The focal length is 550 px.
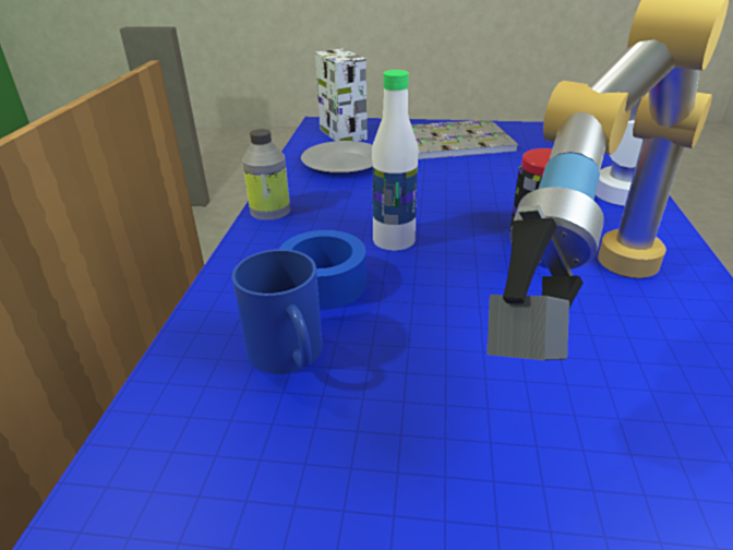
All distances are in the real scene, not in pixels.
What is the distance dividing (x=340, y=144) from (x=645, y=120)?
595 millimetres

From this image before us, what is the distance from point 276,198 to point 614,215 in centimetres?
51.6

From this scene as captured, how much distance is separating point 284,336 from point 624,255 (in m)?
0.436

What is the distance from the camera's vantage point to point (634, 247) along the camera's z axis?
683mm

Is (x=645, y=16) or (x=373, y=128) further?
(x=373, y=128)

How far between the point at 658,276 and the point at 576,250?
1.082 ft

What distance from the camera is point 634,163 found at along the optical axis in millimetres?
819

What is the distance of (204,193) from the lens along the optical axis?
2.816 meters

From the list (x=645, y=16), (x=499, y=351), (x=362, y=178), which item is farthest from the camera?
(x=362, y=178)

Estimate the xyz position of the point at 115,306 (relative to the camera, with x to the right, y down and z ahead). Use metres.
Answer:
(-0.512, 0.063, 1.113)

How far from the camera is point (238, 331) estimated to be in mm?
620

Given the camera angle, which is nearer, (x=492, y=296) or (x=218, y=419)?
(x=492, y=296)

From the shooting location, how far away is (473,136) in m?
1.088

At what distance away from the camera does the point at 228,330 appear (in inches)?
24.48

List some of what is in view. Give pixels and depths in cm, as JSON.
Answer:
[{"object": "plate", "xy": [339, 156], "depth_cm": 103.9}, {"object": "mug", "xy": [278, 310], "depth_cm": 51.6}, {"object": "block", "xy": [528, 327], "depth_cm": 38.8}, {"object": "book", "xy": [461, 139], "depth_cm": 107.9}]

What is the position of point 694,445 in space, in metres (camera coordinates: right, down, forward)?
(0.288, 0.150, 0.478)

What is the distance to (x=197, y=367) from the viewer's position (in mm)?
572

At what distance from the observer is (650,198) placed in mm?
644
